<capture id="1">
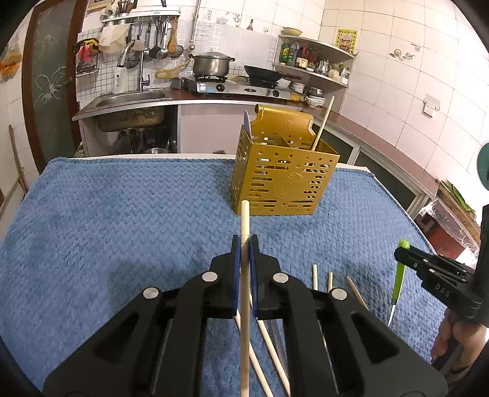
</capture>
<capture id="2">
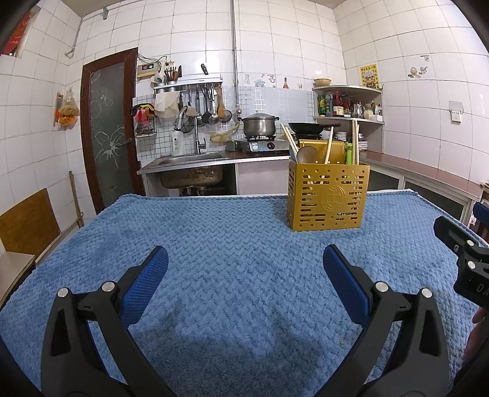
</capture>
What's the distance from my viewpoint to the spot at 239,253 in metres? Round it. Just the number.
0.29
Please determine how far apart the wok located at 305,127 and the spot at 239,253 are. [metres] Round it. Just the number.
1.36
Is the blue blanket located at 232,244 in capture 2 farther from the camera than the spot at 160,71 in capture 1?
No
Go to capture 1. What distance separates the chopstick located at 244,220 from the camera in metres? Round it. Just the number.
0.14
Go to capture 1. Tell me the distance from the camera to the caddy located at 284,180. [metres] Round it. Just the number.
0.28
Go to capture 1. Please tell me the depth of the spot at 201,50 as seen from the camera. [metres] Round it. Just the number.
1.16
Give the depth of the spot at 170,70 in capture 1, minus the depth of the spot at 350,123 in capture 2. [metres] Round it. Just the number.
-0.70
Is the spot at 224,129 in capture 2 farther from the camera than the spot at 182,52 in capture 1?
Yes
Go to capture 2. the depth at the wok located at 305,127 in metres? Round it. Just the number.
1.39
